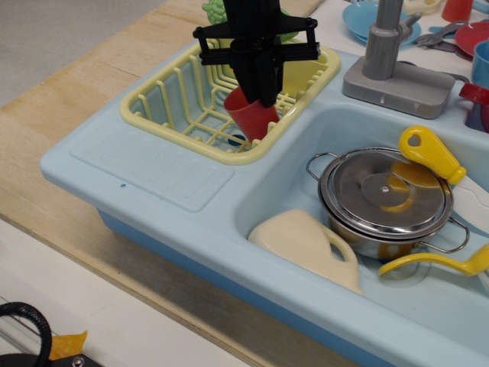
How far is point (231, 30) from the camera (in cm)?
36.1
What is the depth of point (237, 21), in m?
0.352
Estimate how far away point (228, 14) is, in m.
0.350
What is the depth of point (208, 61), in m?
0.393
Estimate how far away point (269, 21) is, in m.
0.357
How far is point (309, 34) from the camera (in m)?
0.349
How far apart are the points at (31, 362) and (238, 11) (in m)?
0.270
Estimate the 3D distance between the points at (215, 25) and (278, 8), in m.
0.053
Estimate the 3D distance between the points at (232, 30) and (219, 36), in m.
0.014
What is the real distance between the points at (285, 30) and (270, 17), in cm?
2.0
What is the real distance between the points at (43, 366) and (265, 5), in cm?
28.2
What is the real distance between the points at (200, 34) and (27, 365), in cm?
26.5
